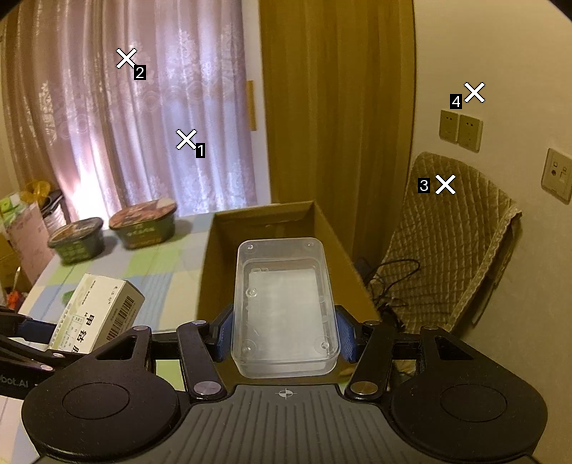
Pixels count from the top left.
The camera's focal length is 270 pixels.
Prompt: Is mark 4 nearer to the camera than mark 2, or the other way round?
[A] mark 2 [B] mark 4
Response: B

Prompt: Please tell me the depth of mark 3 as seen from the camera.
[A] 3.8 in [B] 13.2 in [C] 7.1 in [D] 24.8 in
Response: D

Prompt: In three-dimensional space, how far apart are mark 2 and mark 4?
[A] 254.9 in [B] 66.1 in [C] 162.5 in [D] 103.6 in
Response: B

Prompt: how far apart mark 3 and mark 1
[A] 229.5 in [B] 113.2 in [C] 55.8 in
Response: C

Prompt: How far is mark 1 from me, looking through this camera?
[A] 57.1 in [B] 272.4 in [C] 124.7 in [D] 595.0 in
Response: A

